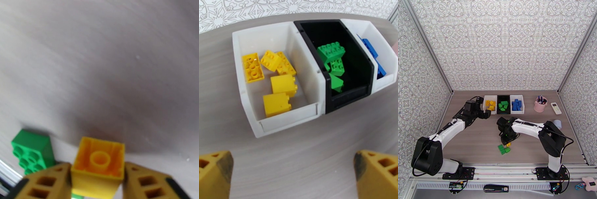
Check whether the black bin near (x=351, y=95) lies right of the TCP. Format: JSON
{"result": true}
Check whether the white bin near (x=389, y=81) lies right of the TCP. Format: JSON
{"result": true}
